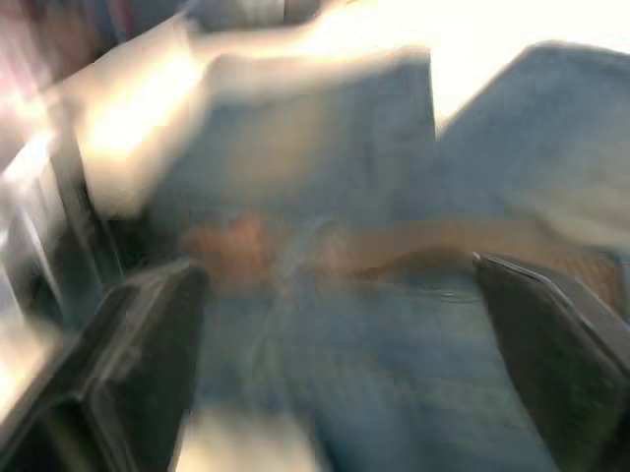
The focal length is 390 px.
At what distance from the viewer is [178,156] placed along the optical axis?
0.350m

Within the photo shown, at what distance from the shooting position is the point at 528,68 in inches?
11.45

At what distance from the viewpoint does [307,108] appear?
0.345 meters

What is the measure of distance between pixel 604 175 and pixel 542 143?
4.1 centimetres

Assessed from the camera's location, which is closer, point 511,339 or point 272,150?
point 511,339

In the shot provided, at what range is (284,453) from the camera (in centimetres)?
16.4

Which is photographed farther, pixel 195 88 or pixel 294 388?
pixel 195 88

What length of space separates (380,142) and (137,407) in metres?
0.254

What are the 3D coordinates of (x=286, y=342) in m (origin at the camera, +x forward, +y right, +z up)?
(0.192, -0.013, -0.056)

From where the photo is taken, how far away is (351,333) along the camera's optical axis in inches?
7.25

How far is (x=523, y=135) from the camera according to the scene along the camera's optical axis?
0.250 m

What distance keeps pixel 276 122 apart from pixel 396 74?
11.5 centimetres

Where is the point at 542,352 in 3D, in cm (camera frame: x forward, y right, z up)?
(7.4, 4.5, -2.4)

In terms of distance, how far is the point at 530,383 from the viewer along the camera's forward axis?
0.078 metres

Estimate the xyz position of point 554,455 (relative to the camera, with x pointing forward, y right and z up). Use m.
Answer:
(0.070, 0.045, -0.042)

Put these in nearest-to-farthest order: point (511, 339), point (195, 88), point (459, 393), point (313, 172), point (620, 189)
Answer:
point (511, 339), point (459, 393), point (620, 189), point (313, 172), point (195, 88)

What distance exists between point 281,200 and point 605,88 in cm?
23.5

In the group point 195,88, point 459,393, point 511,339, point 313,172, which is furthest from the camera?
point 195,88

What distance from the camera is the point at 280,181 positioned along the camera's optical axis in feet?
0.939

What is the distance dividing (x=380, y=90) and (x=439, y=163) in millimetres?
111

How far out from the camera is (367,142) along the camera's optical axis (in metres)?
0.289

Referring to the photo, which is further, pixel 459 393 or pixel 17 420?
pixel 459 393

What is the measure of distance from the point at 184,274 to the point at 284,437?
118 mm
